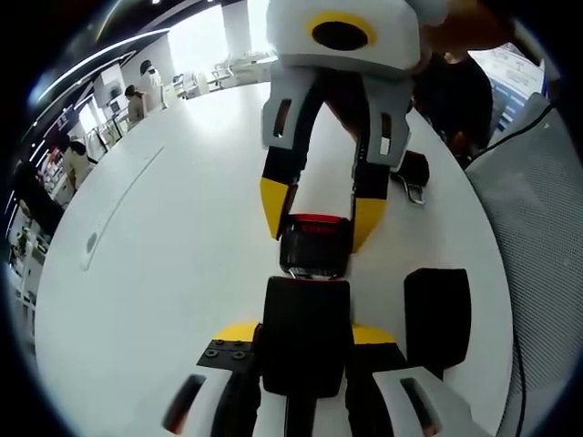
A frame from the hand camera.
Operator: The spot at (285,240) vs the spot at (240,228): is the first one nearer the camera? Return a boolean.
Robot: True
Operator: Which one is farther, camera-wise: the spot at (240,76) or the spot at (301,225)?
Robot: The spot at (240,76).
Operator: Check whether the distance from the camera to the spot at (251,296) exceeds 5.8 cm. Return a boolean.
Robot: True
